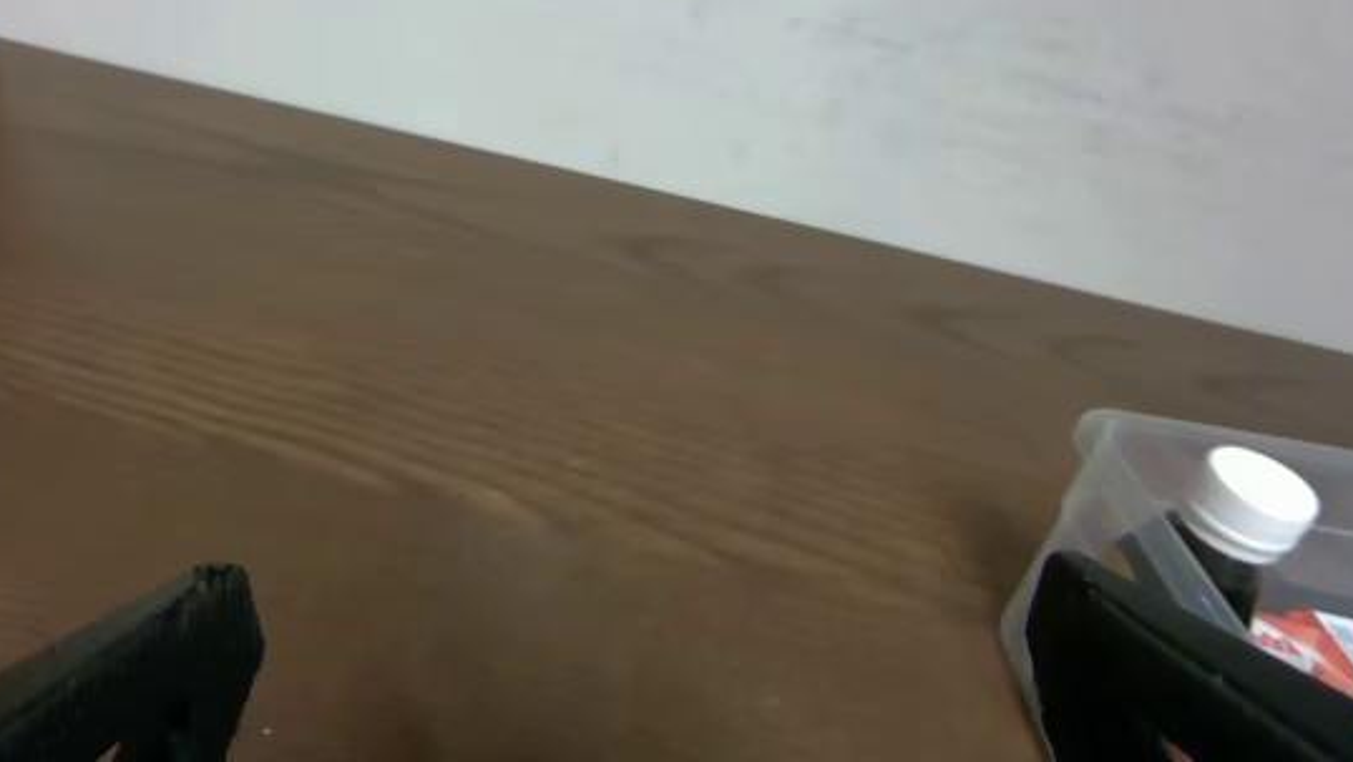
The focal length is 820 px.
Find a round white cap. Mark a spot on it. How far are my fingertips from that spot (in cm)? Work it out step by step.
Where the fingertips would meet: at (616, 601), depth ≈ 9.5 cm
Round white cap: at (1248, 509), depth ≈ 23.3 cm
Ahead = object depth − fingertip depth = 23.3 − 9.5 = 13.8 cm
Right of the fingertips ≈ 18.1 cm
Down from the fingertips ≈ 2.3 cm
Total distance = √(ahead² + right² + down²) = √(13.8² + 18.1² + 2.3²) = 22.9 cm
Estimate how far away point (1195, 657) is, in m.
0.065
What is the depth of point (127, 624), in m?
0.075
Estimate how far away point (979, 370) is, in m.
0.494
